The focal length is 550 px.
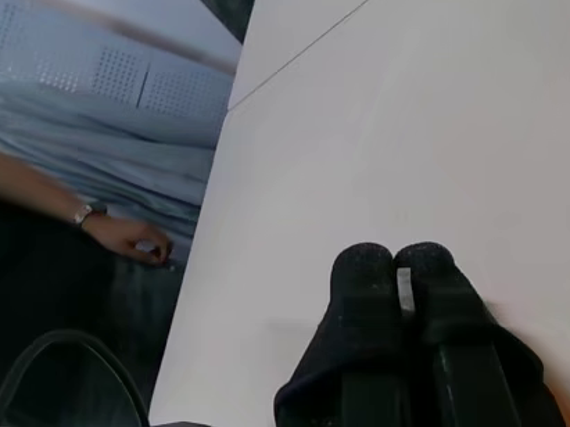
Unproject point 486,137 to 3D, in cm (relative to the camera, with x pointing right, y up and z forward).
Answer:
(8.5, 3.2, 22.5)

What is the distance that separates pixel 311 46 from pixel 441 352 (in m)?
0.443

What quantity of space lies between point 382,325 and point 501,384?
0.053ft

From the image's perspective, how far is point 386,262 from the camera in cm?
9.1

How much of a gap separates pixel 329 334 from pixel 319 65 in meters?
0.398

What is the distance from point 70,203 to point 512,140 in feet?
2.845

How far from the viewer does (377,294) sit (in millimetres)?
78

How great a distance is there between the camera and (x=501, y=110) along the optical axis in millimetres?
220

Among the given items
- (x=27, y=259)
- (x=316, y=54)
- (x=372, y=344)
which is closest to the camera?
(x=372, y=344)

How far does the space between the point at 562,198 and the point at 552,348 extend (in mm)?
51

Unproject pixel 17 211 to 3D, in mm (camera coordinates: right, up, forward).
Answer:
(-437, 3, 940)

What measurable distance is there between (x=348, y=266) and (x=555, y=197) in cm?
12.5

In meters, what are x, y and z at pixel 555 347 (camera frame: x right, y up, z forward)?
(0.086, -0.043, 0.165)

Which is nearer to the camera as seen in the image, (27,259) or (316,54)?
(316,54)

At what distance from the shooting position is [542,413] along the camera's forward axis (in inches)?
2.36

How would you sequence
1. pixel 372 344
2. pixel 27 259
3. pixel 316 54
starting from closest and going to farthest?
pixel 372 344
pixel 316 54
pixel 27 259

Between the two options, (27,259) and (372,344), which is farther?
(27,259)

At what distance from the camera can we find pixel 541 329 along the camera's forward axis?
172 mm

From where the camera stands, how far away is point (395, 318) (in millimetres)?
71

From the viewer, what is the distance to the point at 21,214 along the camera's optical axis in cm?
94.1

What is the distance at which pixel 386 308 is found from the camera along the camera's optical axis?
73 millimetres

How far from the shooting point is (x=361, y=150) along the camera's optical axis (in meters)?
0.332
